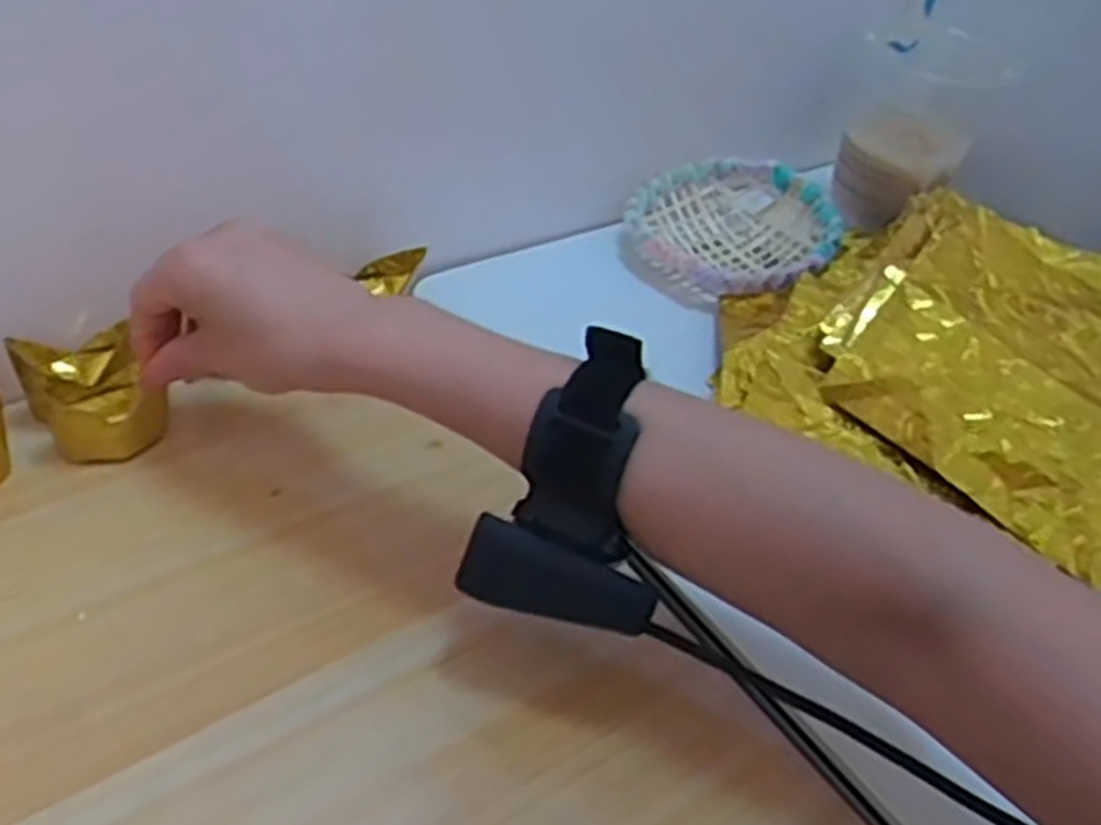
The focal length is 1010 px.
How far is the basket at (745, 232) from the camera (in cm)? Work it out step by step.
Opposite edges: (629, 255), (832, 201)
Physical size: about 13.0 cm
Size in the image = sqrt((832 - 629)^2 + (255 - 201)^2) = 210 px
Distance = focal length * physical size / size in the image = 1010 * 13.0 / 210 = 62.5 cm
